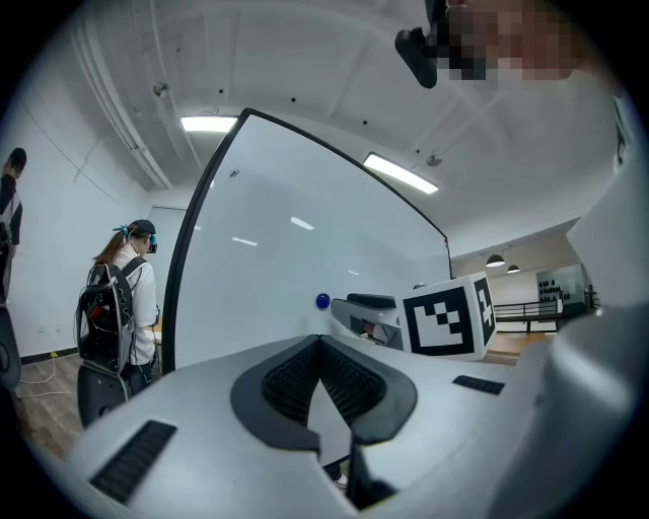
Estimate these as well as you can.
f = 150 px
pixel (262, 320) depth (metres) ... 0.22
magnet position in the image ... (321, 301)
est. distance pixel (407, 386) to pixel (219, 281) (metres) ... 0.24
